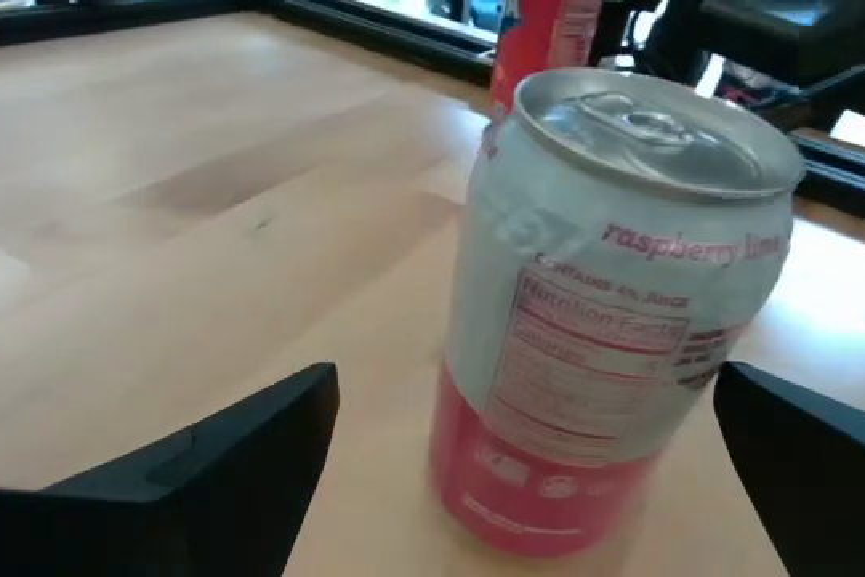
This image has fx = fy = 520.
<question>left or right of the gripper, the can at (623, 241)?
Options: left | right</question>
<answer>right</answer>
